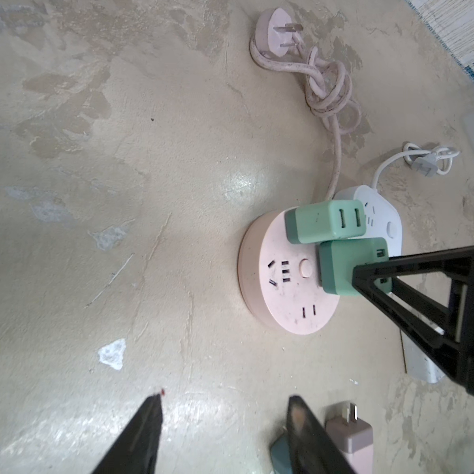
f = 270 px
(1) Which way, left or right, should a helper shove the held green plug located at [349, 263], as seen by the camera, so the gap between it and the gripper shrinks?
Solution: left
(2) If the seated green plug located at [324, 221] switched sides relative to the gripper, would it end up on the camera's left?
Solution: yes
